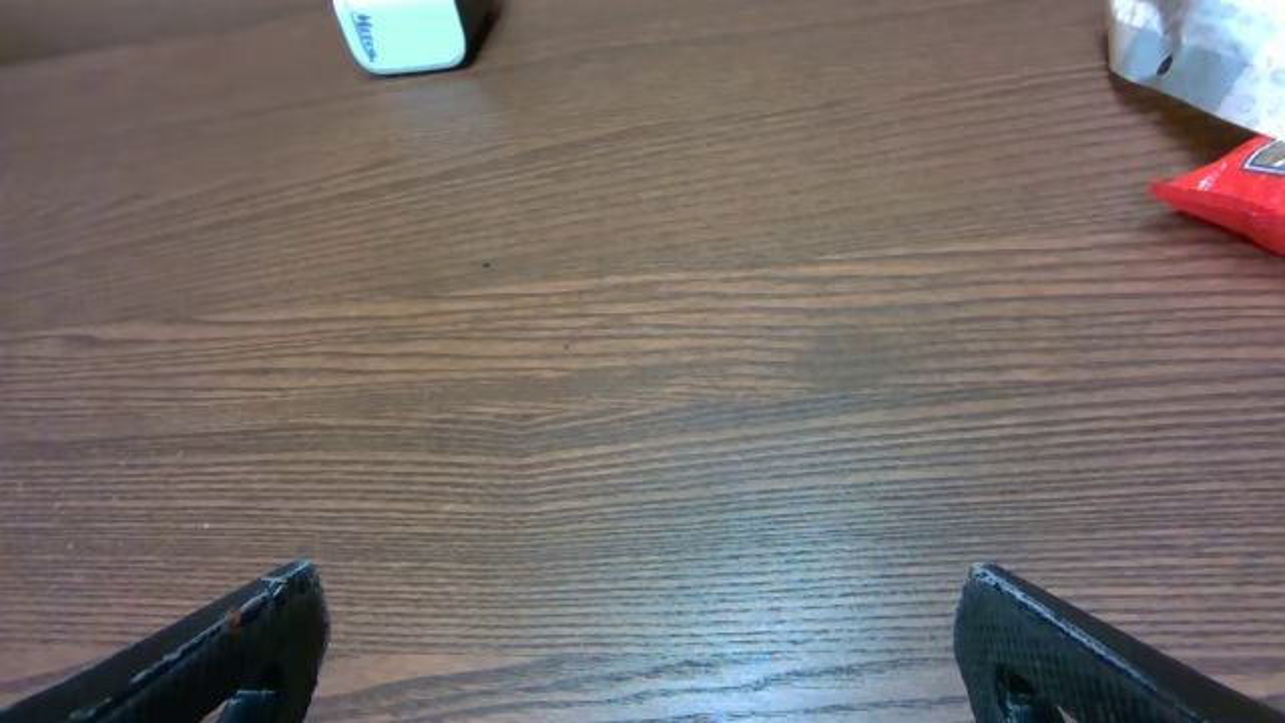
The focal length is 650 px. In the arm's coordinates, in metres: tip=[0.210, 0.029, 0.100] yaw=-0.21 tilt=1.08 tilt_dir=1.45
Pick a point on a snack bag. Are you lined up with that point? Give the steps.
Snack bag: pixel (1229, 191)
Going straight down, the gripper lands at: (701, 719)
Gap right in the picture ≈ 0.200 m
Gap up in the picture ≈ 0.161 m
Picture right, in the arm's axes = (cos(yaw), sin(yaw)) = (cos(-0.21), sin(-0.21)) = (0.978, -0.208)
Picture up, in the arm's axes = (-sin(yaw), cos(yaw)) = (0.208, 0.978)
Move = gap right × picture right + gap up × picture up = 0.200 × (0.978, -0.208) + 0.161 × (0.208, 0.978) = (0.229, 0.116) m
New position = tip + move = (0.210, 0.029) + (0.229, 0.116) = (0.439, 0.145) m
Length of the move = √(0.229² + 0.116²) = 0.257 m
Lined up (within 0.02 m)? 0.257 ≥ 0.02, so no
